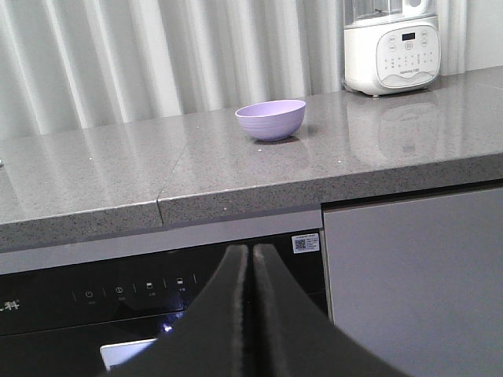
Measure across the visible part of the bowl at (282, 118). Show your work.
Actual size: about 11.5 cm
Opposite edges: (242, 126), (304, 115)
Apparent size = sqrt((304 - 242)^2 + (126 - 115)^2) = 63 px
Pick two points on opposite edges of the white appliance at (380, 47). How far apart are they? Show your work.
Actual size: about 22.2 cm
Opposite edges: (344, 47), (439, 47)
Apparent size = 439 - 344 = 95 px
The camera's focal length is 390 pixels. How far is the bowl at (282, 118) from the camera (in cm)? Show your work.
Depth = focal length * actual size / apparent size = 390 * 11.5 / 63 = 71.2 cm
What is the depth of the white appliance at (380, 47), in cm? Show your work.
Depth = focal length * actual size / apparent size = 390 * 22.2 / 95 = 91.1 cm
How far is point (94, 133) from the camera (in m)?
1.07
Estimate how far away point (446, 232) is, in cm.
58.9
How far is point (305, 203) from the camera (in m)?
0.55
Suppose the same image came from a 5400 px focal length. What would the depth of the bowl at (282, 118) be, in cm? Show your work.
Depth = focal length * actual size / apparent size = 5400 * 11.5 / 63 = 985.7 cm
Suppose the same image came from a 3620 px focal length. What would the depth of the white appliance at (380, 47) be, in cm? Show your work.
Depth = focal length * actual size / apparent size = 3620 * 22.2 / 95 = 845.9 cm
